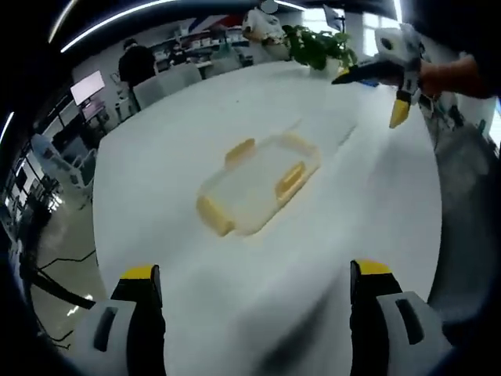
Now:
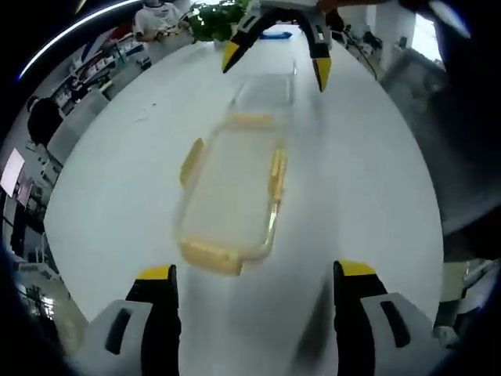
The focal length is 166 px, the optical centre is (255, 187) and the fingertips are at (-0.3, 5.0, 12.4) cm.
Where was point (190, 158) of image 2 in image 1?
[237, 149]
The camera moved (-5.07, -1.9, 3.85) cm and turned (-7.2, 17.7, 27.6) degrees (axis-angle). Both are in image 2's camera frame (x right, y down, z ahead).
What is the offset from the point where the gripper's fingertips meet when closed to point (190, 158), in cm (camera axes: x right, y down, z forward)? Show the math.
In image 1: (237, 149)
Lens distortion: too large to triangulate
Depth by eye: about 17.3 cm
Right of the camera: about -7.2 cm
Down from the camera: about -3.2 cm
Offset = (right, down, depth) - fingertips = (-7.2, -3.2, 17.3) - (-0.3, 5.0, 12.4) = (-6.9, -8.2, 4.9) cm
Would closing now pinch that exact spot? no
